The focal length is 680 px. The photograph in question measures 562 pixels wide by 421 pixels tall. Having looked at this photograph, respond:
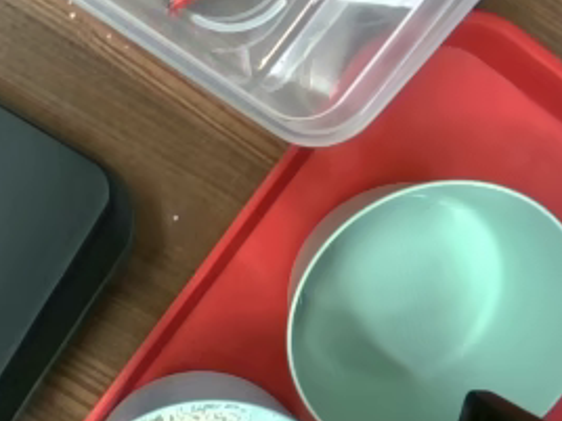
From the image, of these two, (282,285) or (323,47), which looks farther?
(282,285)

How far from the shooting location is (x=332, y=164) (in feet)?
1.013

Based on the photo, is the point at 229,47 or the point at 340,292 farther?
the point at 340,292

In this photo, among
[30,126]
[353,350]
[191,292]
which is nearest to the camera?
[30,126]

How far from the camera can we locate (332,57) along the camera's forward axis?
0.865 ft

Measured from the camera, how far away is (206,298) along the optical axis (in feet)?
1.023

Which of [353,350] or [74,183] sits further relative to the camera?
[353,350]

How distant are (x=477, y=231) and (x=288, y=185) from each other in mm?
87

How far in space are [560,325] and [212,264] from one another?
144 millimetres

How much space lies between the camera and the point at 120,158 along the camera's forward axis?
288 millimetres

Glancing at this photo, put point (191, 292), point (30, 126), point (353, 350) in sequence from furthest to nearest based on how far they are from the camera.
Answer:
point (353, 350)
point (191, 292)
point (30, 126)

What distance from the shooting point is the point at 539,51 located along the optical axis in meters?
0.309

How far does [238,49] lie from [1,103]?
102 mm

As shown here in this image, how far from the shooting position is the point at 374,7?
0.231m

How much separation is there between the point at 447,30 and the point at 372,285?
15.5 centimetres

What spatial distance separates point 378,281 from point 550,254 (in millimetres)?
69

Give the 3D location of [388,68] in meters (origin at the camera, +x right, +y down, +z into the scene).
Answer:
(0.028, -0.039, 0.196)

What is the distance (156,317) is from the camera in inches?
12.18

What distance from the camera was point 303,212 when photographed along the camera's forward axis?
1.022ft

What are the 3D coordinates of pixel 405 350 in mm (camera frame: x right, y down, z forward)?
(55, 65, 338)

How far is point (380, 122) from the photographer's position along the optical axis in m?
0.309

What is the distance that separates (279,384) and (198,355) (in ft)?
0.137

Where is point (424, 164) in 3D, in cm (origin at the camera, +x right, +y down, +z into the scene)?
(6.0, -2.0, 31.8)
